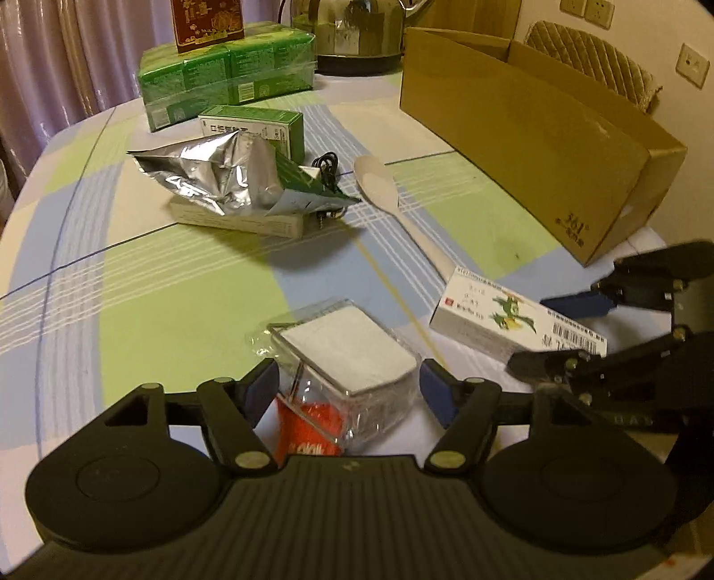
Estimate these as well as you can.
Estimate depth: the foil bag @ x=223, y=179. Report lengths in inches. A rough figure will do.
9 in
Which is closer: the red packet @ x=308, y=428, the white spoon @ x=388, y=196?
the red packet
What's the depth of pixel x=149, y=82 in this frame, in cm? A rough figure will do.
32 cm
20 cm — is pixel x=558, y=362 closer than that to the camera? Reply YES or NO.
YES
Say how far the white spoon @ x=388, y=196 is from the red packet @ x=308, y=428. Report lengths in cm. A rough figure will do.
22 cm
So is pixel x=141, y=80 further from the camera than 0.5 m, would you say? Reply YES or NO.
NO
